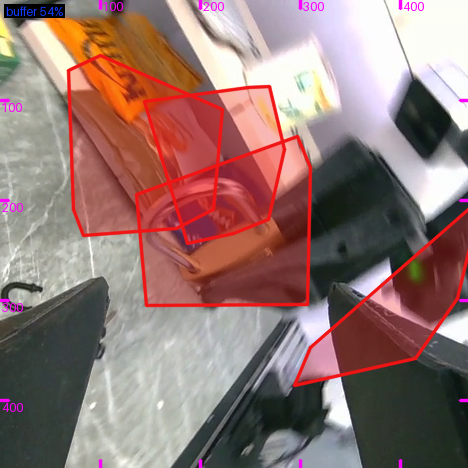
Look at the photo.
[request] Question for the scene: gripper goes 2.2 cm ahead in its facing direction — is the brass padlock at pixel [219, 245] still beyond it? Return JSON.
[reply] {"value": true}
